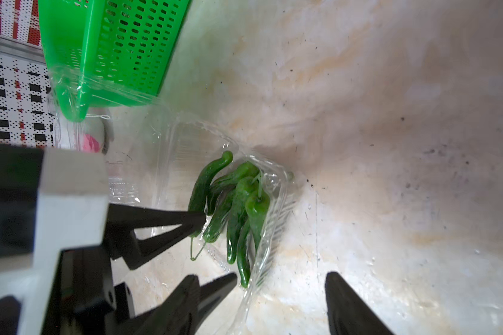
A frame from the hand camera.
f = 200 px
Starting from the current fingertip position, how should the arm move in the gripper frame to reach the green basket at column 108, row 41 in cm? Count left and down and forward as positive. (15.7, -11.2, 18.0)
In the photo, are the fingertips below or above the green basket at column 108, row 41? below
